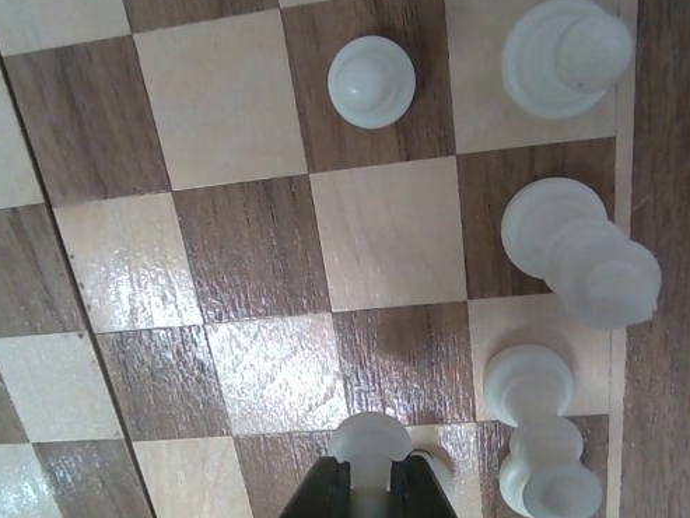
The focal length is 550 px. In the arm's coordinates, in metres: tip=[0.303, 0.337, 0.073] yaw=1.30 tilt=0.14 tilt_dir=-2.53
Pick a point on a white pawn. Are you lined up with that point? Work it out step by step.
White pawn: pixel (371, 83)
Spot straight below the gripper: (373, 487)
Error right in the picture ~ -0.005 m
Error up in the picture ~ 0.066 m
Picture right, in the arm's axes = (cos(yaw), sin(yaw)) = (cos(1.30), sin(1.30)) = (0.267, 0.964)
Picture up, in the arm's axes = (-sin(yaw), cos(yaw)) = (-0.964, 0.267)
Move = error right * picture right + error up * picture up = -0.005 * (0.267, 0.964) + 0.066 * (-0.964, 0.267) = (-0.065, 0.013) m
Target = tip + move = (0.303, 0.337) + (-0.065, 0.013) = (0.238, 0.350) m
Length of the move = sqrt((-0.065)**2 + 0.013**2) = 0.066 m
Lined up (within 0.02 m)? 0.066 >= 0.02, so no
